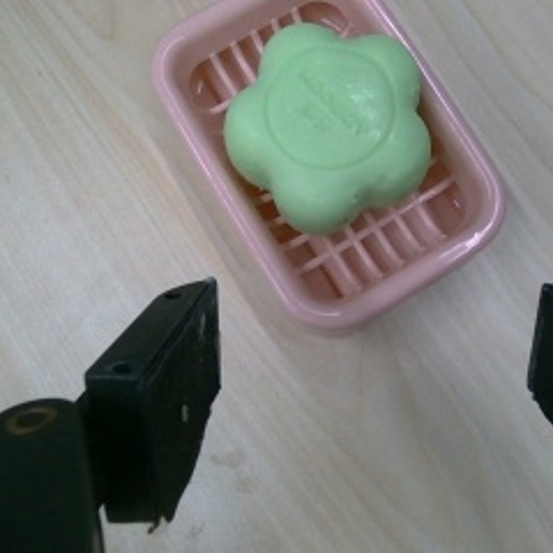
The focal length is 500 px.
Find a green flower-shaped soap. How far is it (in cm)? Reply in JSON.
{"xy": [328, 123], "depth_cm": 14.7}
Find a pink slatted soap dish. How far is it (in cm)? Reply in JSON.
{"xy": [466, 236], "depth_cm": 16.5}
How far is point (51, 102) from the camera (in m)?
0.20
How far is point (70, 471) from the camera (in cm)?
5.6
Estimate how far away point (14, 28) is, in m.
0.21
